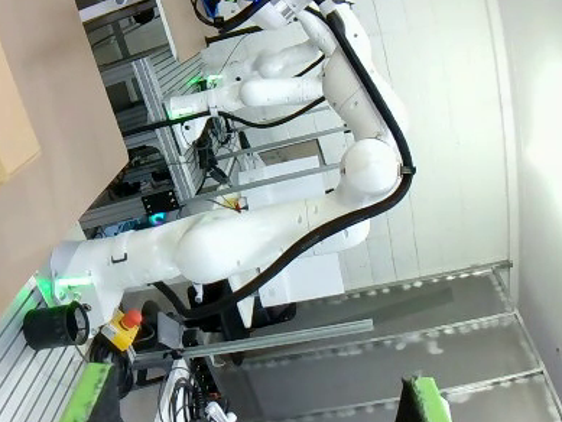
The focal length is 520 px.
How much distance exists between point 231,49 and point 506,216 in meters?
2.371

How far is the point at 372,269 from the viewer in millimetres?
4007

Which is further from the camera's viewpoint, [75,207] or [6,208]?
[75,207]

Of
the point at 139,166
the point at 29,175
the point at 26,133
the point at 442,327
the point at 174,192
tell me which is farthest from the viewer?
the point at 442,327

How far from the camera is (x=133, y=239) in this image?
99.0cm

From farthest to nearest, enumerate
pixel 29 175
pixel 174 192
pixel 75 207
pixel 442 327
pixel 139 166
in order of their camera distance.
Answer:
pixel 442 327
pixel 139 166
pixel 174 192
pixel 75 207
pixel 29 175

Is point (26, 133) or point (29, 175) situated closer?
point (26, 133)

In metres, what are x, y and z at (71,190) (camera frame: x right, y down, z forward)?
(-0.375, -0.042, 0.891)

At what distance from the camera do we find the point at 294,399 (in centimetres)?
322.3

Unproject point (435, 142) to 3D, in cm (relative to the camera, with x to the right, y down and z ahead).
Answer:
(108.0, -48.4, 353.7)

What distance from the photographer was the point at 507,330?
3372 millimetres

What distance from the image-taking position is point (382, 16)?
318.4cm

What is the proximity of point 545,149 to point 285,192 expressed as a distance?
173.6cm

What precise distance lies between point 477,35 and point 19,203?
10.548ft

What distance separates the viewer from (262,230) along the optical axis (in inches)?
35.92

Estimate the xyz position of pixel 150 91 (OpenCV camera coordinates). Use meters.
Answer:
(-0.475, -0.449, 1.878)

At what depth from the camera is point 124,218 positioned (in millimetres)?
2253

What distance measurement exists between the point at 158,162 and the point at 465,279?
103.20 inches

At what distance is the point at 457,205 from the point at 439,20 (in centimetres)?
133.3

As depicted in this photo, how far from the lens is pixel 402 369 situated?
327.9 cm

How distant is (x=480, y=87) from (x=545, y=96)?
67.7 cm

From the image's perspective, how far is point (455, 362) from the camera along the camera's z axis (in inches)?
127.49

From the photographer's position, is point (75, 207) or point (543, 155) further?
point (543, 155)
